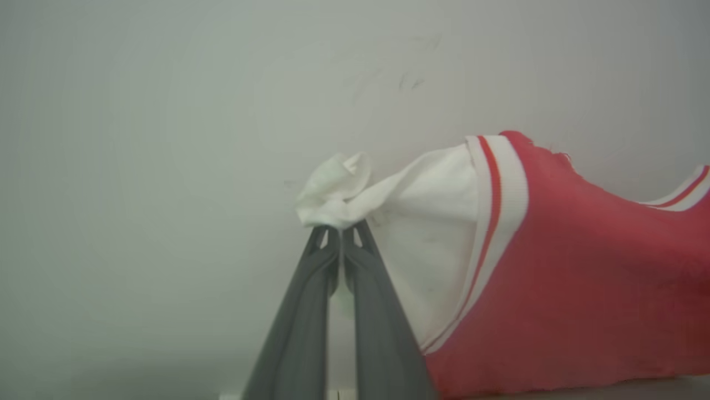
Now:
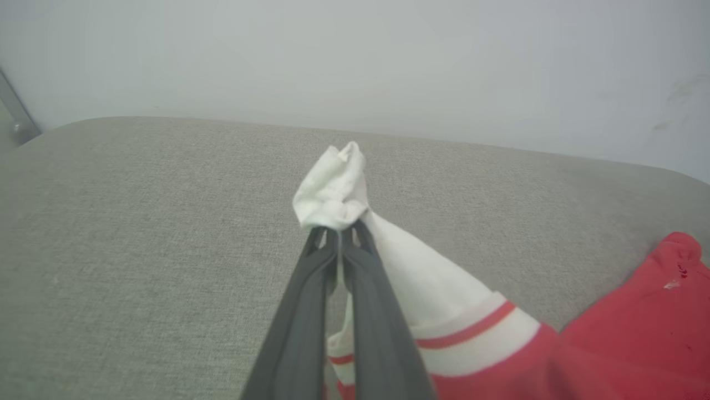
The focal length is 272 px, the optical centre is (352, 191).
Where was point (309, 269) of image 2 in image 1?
on the gripper
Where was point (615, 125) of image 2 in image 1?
out of view
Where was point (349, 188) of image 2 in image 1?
moved
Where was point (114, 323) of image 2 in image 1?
out of view
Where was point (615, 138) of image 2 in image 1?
out of view
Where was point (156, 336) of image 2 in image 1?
out of view
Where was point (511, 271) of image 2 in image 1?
out of view
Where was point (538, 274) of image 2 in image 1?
out of view
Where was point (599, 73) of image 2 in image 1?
out of view
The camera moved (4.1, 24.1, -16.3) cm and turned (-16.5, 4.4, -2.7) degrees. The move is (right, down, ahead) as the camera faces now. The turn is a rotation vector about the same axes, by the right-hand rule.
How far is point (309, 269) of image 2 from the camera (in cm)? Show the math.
Match in image 1: it moves with the camera, so can't triangulate
Depth ≈ 7.3 cm
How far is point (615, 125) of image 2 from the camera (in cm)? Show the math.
Match in image 1: out of view, so can't triangulate
Depth ≈ 59.2 cm
